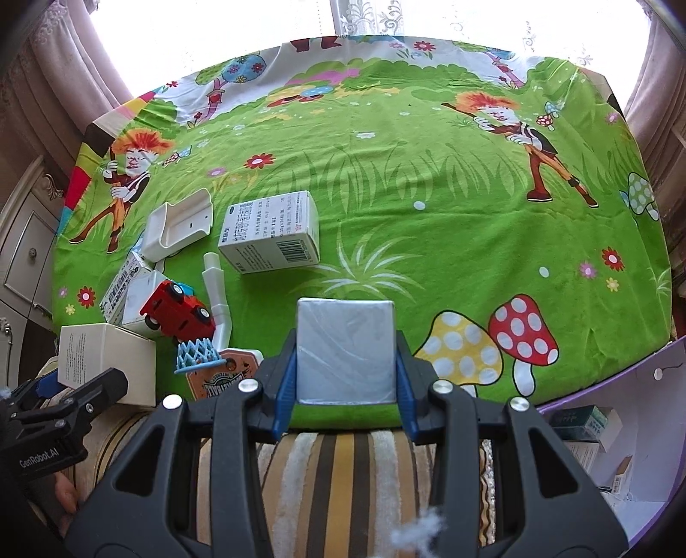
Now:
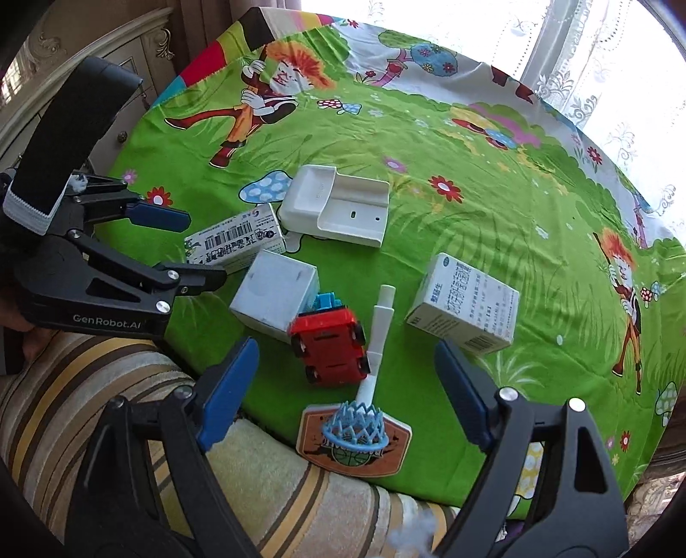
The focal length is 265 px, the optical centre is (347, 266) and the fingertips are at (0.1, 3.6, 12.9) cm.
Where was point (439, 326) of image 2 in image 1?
[253, 258]
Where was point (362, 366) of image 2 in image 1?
[199, 317]
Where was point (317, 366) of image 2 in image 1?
[173, 332]
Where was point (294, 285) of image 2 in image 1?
[147, 288]
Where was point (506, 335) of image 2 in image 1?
[298, 228]
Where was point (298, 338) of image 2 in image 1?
[148, 316]
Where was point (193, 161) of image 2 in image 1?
[96, 258]
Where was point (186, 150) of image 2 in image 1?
[89, 253]
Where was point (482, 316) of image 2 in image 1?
[268, 228]
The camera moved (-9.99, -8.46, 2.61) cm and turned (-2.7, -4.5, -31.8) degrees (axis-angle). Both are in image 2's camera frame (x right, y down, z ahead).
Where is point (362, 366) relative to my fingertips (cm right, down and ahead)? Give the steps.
In image 1: (199, 317)
Lens distortion: too large to triangulate
Estimated depth ~ 14.2 cm
Right of the camera ~ 0.8 cm
Down from the camera ~ 5.6 cm
Offset = (right, down, depth) - fingertips = (0.8, 5.6, 14.2) - (0.1, 3.6, 12.9) = (0.7, 2.0, 1.3) cm
Between the fingers? no
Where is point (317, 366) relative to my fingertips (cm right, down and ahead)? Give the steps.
In image 1: (173, 332)
Lens distortion: too large to triangulate
Estimated depth ~ 13.9 cm
Right of the camera ~ -1.7 cm
Down from the camera ~ 5.6 cm
Offset = (right, down, depth) - fingertips = (-1.7, 5.6, 13.9) - (0.1, 3.6, 12.9) = (-1.8, 2.0, 1.0) cm
Between the fingers? no
